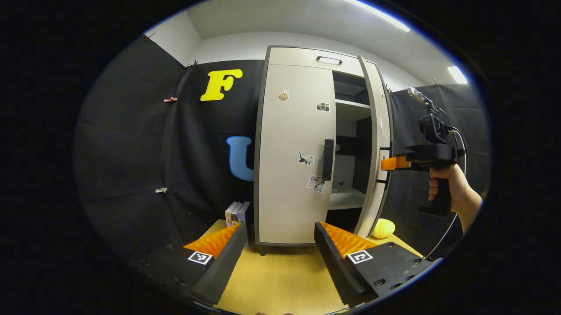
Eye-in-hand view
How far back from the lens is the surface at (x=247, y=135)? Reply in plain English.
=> I'd estimate 837 mm.
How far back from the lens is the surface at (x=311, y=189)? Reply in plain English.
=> I'd estimate 465 mm.
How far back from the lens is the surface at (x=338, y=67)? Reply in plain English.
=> I'd estimate 421 mm.
